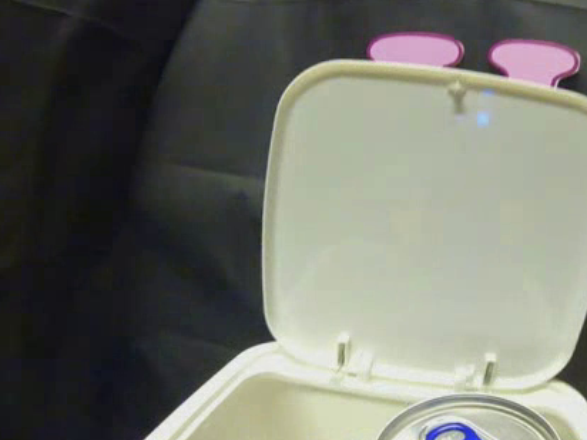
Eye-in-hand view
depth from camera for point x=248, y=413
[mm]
approximately 245 mm
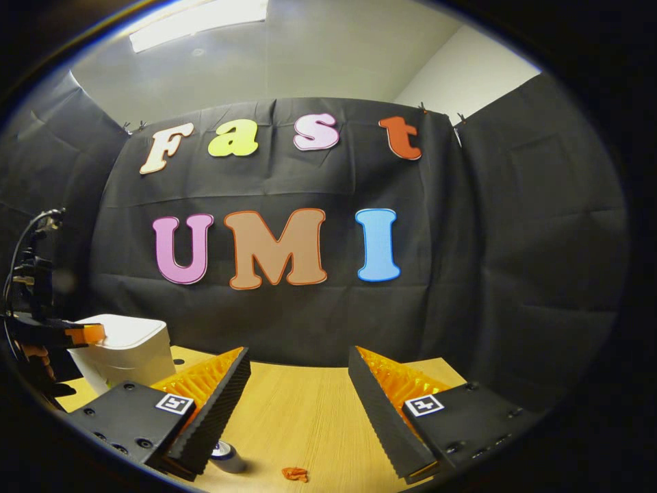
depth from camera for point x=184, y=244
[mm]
approximately 717 mm
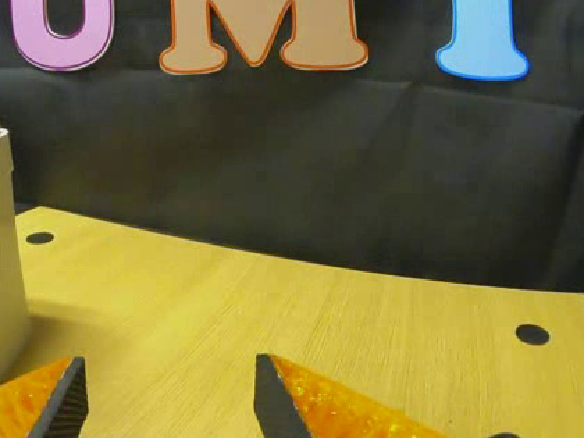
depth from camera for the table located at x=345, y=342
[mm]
approximately 543 mm
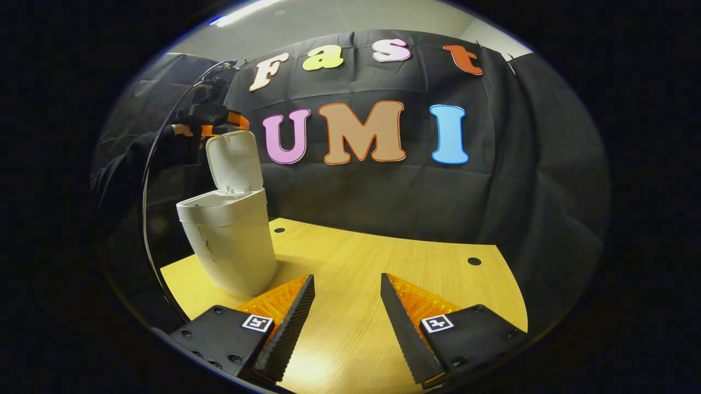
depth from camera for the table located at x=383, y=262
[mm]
approximately 546 mm
